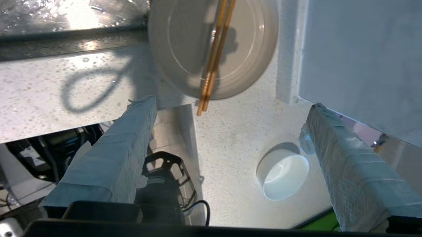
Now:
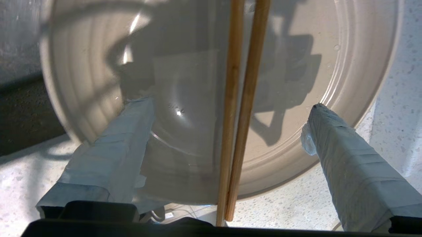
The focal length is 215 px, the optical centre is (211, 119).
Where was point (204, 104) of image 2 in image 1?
[201, 46]
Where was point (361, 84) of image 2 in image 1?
[268, 50]
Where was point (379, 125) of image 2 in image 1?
[279, 80]
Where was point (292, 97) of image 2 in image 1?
[241, 53]
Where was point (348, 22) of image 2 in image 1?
[263, 23]
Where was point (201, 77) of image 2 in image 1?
[203, 32]
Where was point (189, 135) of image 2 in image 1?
[191, 61]
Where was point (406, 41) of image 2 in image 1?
[285, 36]
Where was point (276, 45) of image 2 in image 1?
[235, 26]
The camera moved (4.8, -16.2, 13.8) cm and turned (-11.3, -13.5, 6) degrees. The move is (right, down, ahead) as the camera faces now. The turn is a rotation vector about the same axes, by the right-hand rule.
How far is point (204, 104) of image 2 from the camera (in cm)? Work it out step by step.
Same point in image 1: (201, 46)
Lens distortion: small
Corrected for the turn = (201, 46) rotated by (11.3, 13.5, -6) degrees = (243, -8)
Shift in y = -8 - 104 = -112 px
Pixels from centre = -8 - 119 = -127 px
Depth = (focal length · move down - pixels from centre · move ahead) / shift = (215 · (-16.2) - (-127) · 13.8) / (-112) = (-3483 - (-1752.6)) / (-112) = -1730.4 / (-112) = 15.5 cm
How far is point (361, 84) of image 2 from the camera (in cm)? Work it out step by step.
Same point in image 1: (268, 50)
Lens distortion: small
Corrected for the turn = (268, 50) rotated by (11.3, 13.5, -6) degrees = (324, -21)
Shift in y = -21 - 84 = -105 px
Pixels from centre = -21 - 119 = -140 px
Depth = (focal length · move down - pixels from centre · move ahead) / shift = (215 · (-16.2) - (-140) · 13.8) / (-105) = (-3483 - (-1932)) / (-105) = -1551 / (-105) = 14.8 cm
